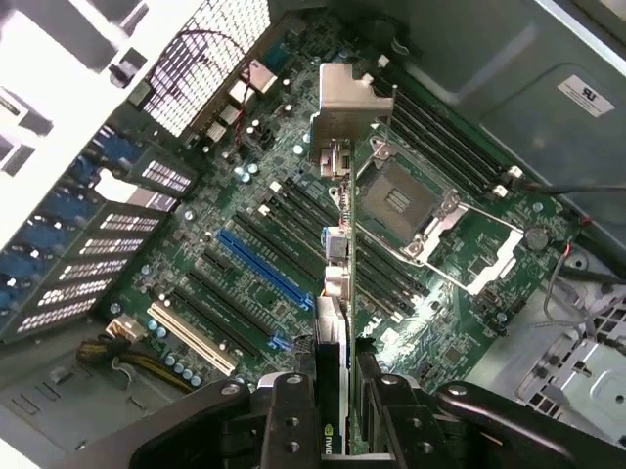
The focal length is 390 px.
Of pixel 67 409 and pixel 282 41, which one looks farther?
pixel 282 41

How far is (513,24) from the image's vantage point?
0.219m

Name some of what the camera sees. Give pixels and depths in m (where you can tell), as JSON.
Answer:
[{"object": "gpu", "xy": [335, 264]}, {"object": "motherboard", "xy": [460, 254], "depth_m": 0.331}, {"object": "open processor socket", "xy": [406, 199], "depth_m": 0.329}]

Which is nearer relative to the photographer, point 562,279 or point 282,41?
point 282,41

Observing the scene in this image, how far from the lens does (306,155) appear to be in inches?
12.89

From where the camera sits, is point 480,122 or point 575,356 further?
point 480,122

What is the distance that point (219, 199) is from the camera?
32.6cm

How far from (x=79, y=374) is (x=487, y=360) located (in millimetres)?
328

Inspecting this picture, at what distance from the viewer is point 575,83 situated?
222 mm

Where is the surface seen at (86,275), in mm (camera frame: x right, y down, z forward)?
(-155, 25, 262)

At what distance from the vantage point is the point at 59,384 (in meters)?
0.235

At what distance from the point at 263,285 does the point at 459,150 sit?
0.662 feet

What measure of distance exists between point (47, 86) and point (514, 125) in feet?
1.293

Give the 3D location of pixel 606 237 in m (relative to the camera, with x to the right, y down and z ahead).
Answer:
(0.258, -0.001, 0.333)

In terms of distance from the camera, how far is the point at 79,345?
27.9 centimetres

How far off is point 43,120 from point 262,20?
212 mm

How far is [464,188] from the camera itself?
1.078 ft

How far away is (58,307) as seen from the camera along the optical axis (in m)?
0.257
